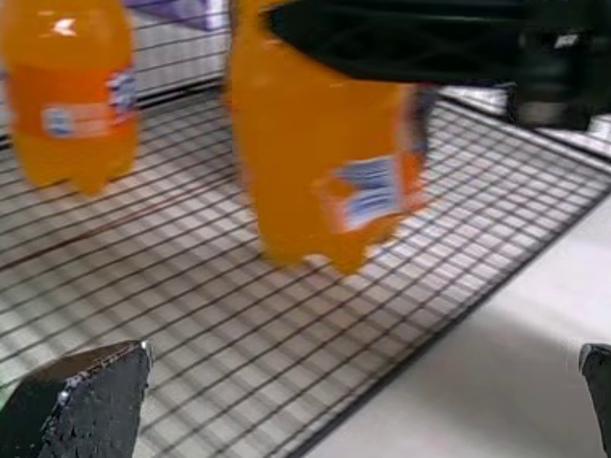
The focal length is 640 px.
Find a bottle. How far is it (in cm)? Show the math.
Pixel: (60, 20)
Edge pixels: (2, 63), (131, 52)
Apparent size = √((131 − 2)² + (63 − 52)²) = 129 px
Physical size ≈ 5.5 cm
Distance from the camera = focal length × physical size / apparent size = 640 × 5.5 / 129 = 27.3 cm
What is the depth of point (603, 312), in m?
0.28
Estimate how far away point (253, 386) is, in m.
0.23
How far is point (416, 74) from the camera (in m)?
0.17
